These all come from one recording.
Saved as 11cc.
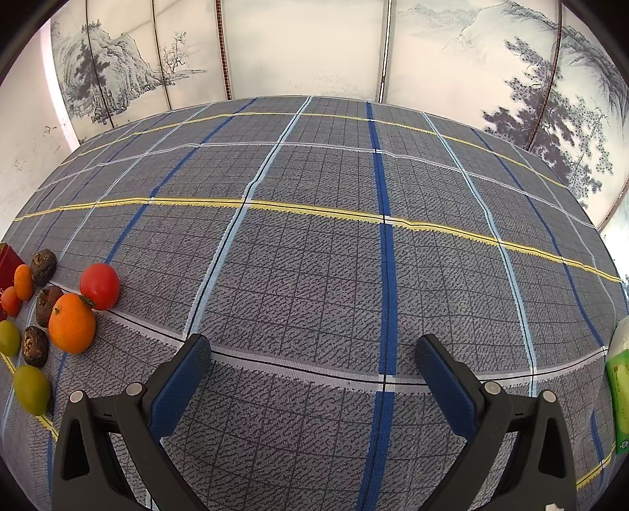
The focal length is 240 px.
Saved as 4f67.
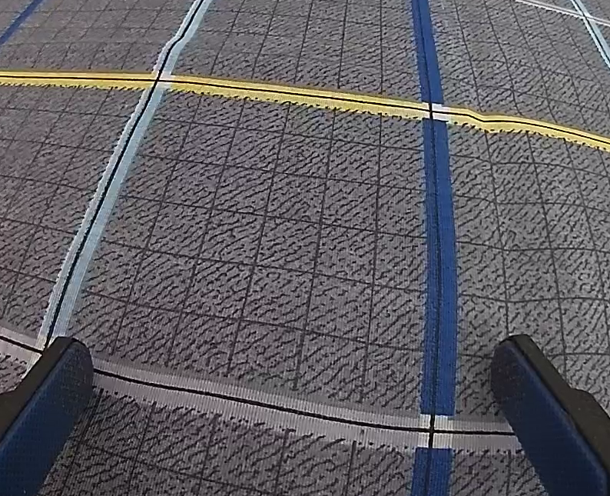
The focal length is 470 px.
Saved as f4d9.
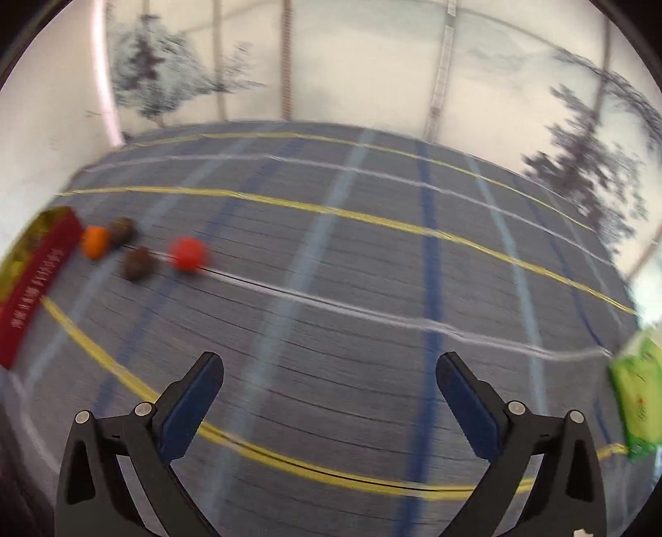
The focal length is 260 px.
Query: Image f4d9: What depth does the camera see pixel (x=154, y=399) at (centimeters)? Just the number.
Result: 12.2
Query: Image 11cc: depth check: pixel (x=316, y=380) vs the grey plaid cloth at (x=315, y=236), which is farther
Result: grey plaid cloth at (x=315, y=236)
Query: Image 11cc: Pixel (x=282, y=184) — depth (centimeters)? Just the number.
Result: 19.0
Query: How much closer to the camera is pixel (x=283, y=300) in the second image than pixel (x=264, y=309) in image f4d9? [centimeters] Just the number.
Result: 4.8
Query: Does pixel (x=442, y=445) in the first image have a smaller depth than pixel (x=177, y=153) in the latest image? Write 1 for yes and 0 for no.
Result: 1
